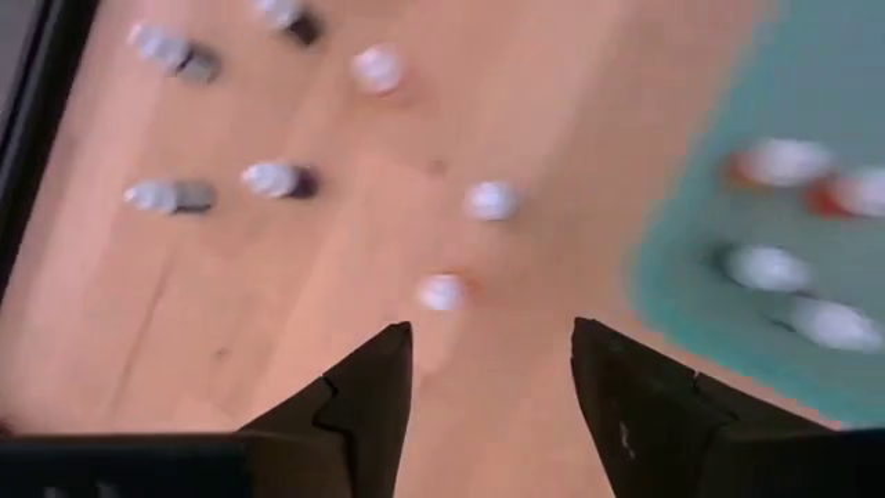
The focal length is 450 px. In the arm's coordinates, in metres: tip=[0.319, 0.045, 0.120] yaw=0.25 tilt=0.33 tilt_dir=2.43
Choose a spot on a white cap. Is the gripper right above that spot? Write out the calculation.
White cap: at (837, 327)
Where the gripper would land: (514, 270)
Error right in the image ≈ 0.127 m
Error up in the image ≈ -0.015 m
Image right, in the arm's axes = (cos(yaw), sin(yaw)) = (cos(0.25), sin(0.25)) = (0.969, 0.247)
Image up, in the arm's axes = (-sin(yaw), cos(yaw)) = (-0.247, 0.969)
Move = error right × image right + error up × image up = 0.127 × (0.969, 0.247) + (-0.015) × (-0.247, 0.969) = (0.127, 0.017) m
Target = tip + move = (0.319, 0.045) + (0.127, 0.017) = (0.446, 0.062) m
Length of the move = √(0.127² + 0.017²) = 0.128 m
Lined up (within 0.02 m)? 0.128 ≥ 0.02, so no
